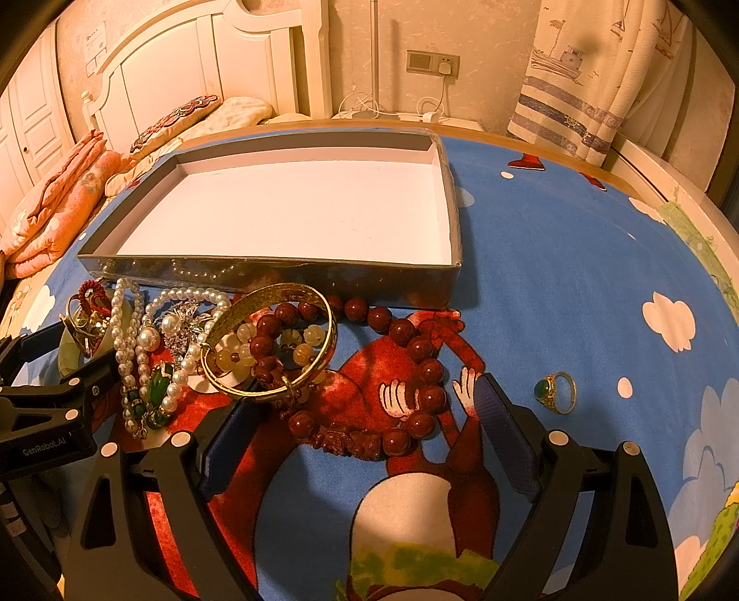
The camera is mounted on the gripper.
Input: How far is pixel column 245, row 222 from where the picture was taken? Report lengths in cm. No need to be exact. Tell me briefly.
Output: Roughly 19 centimetres from the viewpoint.
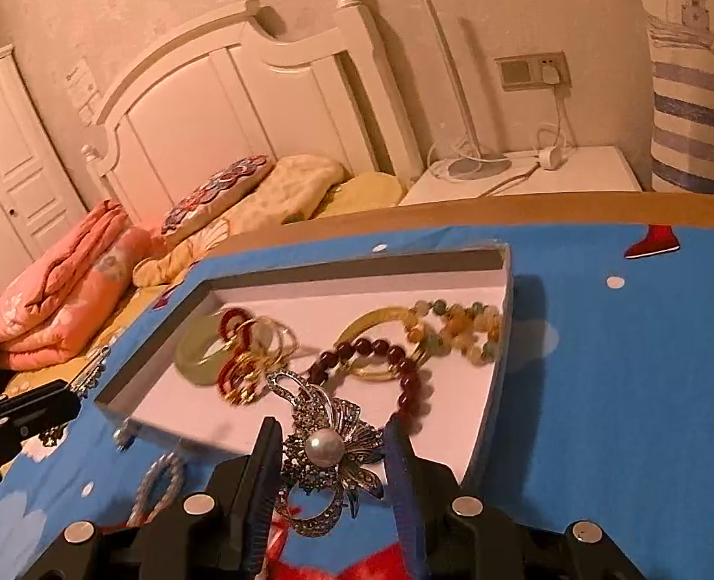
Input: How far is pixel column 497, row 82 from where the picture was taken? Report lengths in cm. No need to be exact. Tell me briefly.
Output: Roughly 85 centimetres from the viewpoint.
